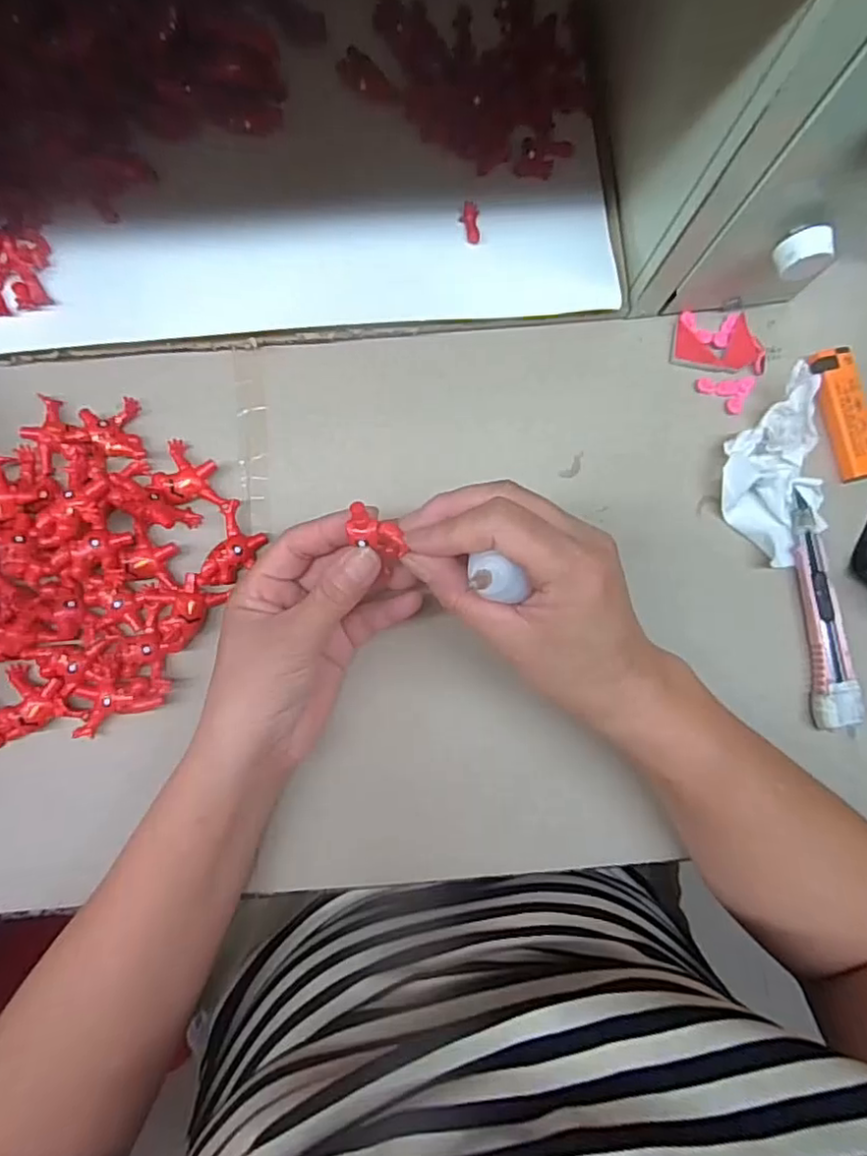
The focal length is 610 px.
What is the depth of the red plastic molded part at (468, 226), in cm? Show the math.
Edge pixels: (467, 201), (471, 245)
Actual span across the view ≈ 2.6 cm
Span in the image = √((471 - 467)² + (245 - 201)²) = 44 px
Distance = focal length × actual span / span in the image = 610 × 2.6 / 44 = 36.0 cm
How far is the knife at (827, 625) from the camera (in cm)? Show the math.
Edge pixels: (800, 492), (830, 732)
Actual span across the view ≈ 13.9 cm
Span in the image = √((830 - 800)² + (732 - 492)²) = 242 px
Distance = focal length × actual span / span in the image = 610 × 13.9 / 242 = 35.0 cm
